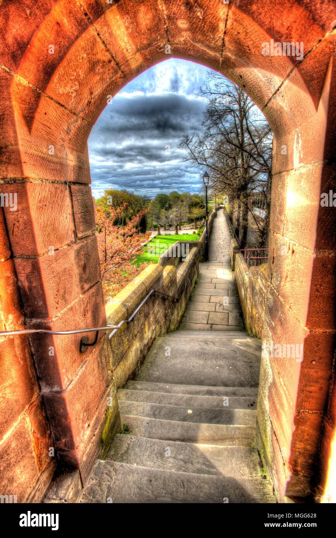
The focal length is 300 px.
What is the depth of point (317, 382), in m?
1.735
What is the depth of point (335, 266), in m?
1.598
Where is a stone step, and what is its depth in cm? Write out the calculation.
Position in the image: (169, 485)
Endpoints: (88, 482), (271, 492)
Span in pixels = sqrt((271 - 88)^2 + (492 - 482)^2) = 183 px
Actual span ≈ 130.0 cm
Distance from the camera = focal length * actual span / span in pixels = 300 * 130.0 / 183 = 213.1 cm
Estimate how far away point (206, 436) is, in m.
2.586
